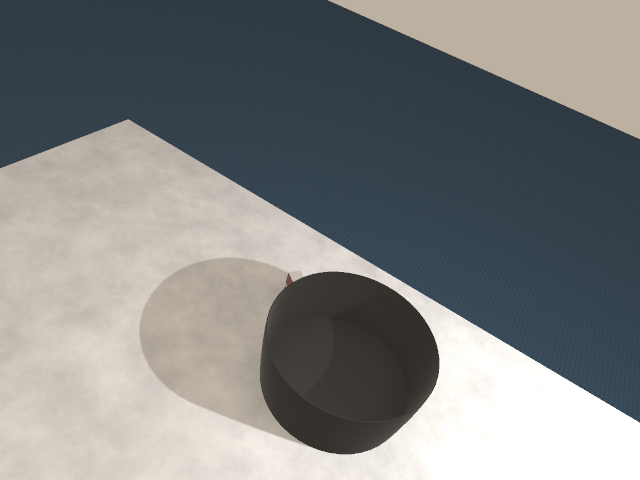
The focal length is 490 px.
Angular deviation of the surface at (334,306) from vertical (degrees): 6
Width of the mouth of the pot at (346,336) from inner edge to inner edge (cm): 22.2
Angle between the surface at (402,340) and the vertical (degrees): 6
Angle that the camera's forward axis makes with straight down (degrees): 49
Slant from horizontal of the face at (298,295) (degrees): 86
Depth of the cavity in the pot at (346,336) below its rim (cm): 9.4
